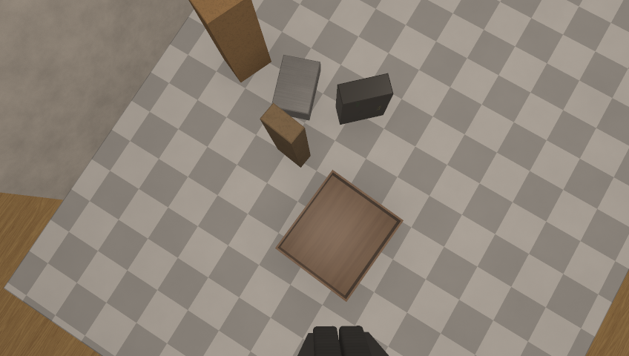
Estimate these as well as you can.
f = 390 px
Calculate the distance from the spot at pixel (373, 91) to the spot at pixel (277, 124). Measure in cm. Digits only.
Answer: 10.0
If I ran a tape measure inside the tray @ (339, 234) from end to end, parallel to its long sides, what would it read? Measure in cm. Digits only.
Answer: 8.9
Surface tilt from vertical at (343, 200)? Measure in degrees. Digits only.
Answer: 90
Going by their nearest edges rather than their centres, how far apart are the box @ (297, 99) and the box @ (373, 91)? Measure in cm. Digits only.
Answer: 2.3
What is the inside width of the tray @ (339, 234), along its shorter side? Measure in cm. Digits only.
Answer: 7.9
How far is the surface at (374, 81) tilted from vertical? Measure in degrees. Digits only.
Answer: 90
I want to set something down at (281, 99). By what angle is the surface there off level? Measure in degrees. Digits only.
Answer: 0
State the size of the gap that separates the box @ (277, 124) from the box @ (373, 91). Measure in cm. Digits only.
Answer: 4.4
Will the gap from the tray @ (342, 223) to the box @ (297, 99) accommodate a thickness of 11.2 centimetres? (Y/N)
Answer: N
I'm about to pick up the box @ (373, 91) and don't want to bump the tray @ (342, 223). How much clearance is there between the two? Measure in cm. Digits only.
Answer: 5.1
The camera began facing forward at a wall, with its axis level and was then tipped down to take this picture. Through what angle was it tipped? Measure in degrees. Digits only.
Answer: 82
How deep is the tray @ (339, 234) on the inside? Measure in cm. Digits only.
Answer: 2.1
